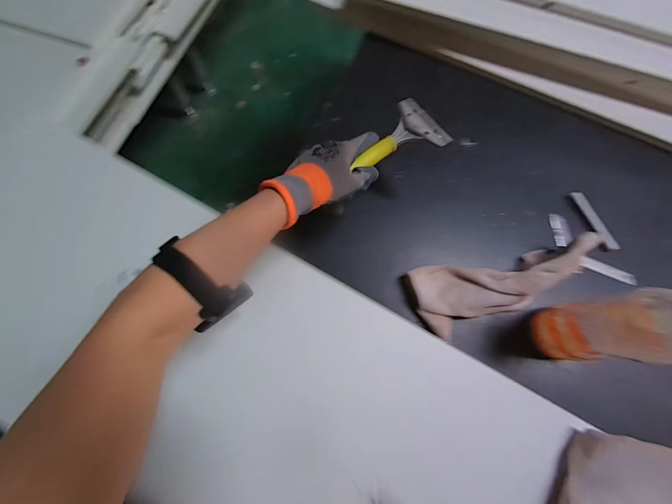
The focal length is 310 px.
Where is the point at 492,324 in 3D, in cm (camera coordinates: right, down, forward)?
(23.8, 11.0, 46.6)

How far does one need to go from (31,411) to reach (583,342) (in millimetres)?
516

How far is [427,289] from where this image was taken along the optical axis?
0.446m

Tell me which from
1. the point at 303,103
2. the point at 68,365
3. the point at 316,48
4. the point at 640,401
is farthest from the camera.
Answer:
the point at 316,48

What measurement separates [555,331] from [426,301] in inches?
6.55

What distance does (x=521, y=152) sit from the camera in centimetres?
57.4

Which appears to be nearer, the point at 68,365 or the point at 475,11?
the point at 68,365

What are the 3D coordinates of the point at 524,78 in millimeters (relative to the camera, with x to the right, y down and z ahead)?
(374, -346, 611)

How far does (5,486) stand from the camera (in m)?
0.146

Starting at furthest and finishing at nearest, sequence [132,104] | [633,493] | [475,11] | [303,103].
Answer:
[303,103], [132,104], [475,11], [633,493]

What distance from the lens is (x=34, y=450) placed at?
16.0 centimetres

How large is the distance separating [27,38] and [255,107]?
826mm

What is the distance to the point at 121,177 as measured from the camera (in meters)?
1.142

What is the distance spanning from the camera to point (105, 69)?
89.7 cm

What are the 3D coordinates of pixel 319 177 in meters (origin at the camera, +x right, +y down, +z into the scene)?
(-0.019, -0.084, 0.346)

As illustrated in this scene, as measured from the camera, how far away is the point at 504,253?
506 mm

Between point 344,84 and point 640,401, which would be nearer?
point 640,401

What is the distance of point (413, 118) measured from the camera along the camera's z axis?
0.436m

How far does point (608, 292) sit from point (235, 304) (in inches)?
23.47

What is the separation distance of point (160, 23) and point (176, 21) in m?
0.060

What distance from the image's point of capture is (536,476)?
0.393 meters

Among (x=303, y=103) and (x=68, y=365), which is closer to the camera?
(x=68, y=365)

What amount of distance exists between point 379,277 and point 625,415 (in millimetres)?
411
